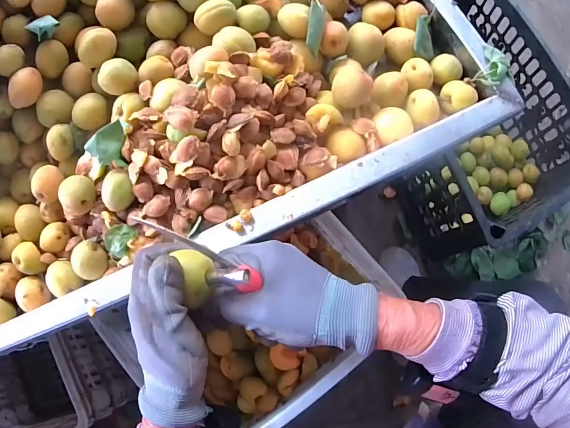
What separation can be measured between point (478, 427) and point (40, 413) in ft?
3.038

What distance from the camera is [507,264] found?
2.572ft

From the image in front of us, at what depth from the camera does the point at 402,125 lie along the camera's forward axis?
14.71 inches

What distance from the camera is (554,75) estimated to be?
581mm

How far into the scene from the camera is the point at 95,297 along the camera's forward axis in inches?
13.07

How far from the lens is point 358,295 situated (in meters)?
0.265

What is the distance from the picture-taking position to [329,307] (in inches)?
10.12

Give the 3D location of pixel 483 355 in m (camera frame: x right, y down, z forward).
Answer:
(0.144, 0.103, 0.246)

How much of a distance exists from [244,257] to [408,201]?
593 mm

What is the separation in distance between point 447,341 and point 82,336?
2.013ft

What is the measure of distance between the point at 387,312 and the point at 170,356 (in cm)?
15.0

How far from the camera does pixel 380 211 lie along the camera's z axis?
82.9 centimetres

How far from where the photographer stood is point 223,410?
312mm

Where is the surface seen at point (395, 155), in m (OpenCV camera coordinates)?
(0.099, -0.052, 0.342)

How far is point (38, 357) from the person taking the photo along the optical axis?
72.7 centimetres

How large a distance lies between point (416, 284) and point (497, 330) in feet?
1.631

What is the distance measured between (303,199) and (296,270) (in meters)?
0.087

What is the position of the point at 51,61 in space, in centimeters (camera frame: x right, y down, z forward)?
(-24.7, -16.2, 34.3)
